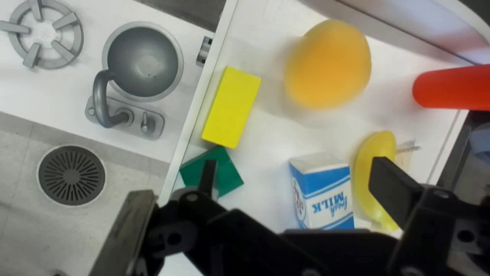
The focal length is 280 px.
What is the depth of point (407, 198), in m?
0.13
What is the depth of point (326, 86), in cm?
19.4
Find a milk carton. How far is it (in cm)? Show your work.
Position in the image: (323, 191)
Endpoints: (294, 194), (350, 189)
Span in the image = √((350 - 294)² + (194 - 189)²) = 56 px
True span ≈ 4.6 cm
Distance = focal length · true span / span in the image = 280 · 4.6 / 56 = 23.0 cm
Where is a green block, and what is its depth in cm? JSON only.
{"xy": [227, 174], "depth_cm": 22.3}
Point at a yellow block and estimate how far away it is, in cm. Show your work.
Position in the image: (231, 107)
Endpoints: (218, 144), (244, 72)
Span in the image = √((244 - 218)² + (144 - 72)²) = 77 px
True span ≈ 5.7 cm
Distance = focal length · true span / span in the image = 280 · 5.7 / 77 = 20.7 cm
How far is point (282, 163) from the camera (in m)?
0.26
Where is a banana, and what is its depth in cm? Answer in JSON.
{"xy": [363, 171], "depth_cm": 26.4}
